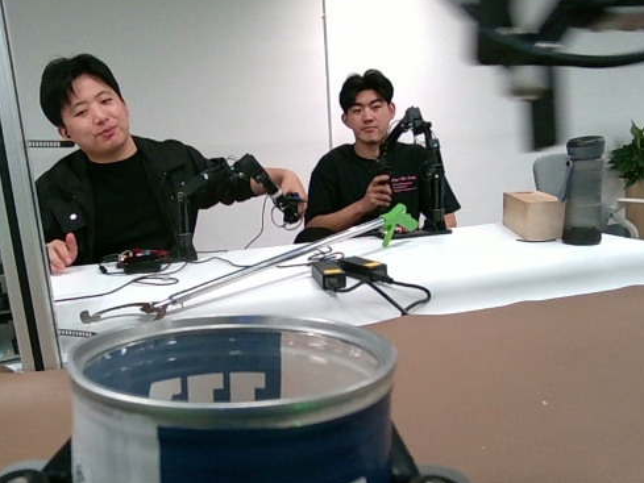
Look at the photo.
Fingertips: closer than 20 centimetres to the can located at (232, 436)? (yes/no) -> Yes
